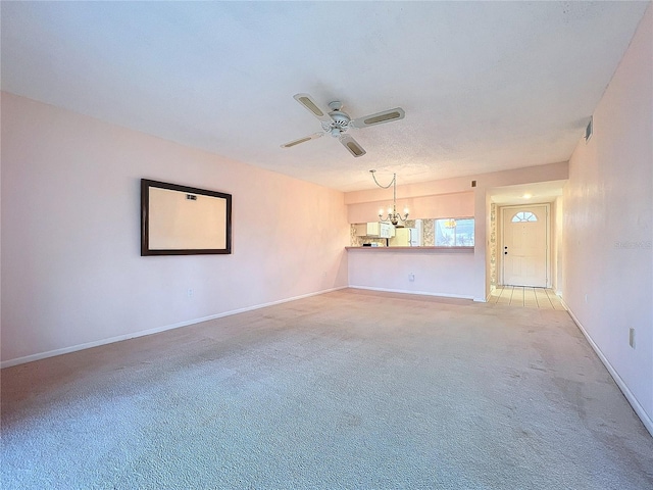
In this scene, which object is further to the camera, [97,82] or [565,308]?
[565,308]

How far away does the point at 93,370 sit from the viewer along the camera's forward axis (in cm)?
245

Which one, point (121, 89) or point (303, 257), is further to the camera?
point (303, 257)

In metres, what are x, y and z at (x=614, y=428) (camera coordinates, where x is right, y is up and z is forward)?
(1.65, -1.05, 1.62)

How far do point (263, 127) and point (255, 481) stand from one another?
3130 millimetres

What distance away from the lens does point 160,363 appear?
2.57 metres

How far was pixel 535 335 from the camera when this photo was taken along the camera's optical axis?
131 inches

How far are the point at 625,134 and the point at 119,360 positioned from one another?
4.50m

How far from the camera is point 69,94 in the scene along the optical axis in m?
2.57

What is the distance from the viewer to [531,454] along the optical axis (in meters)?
1.42

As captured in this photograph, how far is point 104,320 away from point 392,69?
3784mm

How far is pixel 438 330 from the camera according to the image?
352 centimetres

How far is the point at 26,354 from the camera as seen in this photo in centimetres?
264

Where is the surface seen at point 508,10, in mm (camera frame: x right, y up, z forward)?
(1057, 1359, 1649)

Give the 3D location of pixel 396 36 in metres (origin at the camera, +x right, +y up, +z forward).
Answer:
(0.46, 1.36, 1.85)

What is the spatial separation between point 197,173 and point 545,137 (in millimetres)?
4563

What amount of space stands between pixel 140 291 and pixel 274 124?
254 cm

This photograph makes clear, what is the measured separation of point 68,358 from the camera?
107 inches

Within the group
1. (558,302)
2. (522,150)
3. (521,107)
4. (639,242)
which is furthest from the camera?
(558,302)

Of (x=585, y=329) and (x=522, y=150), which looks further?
(x=522, y=150)

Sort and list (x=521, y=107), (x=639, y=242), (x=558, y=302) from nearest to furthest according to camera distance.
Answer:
1. (x=639, y=242)
2. (x=521, y=107)
3. (x=558, y=302)

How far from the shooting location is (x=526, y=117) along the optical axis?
118 inches

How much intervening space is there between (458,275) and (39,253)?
20.4 feet
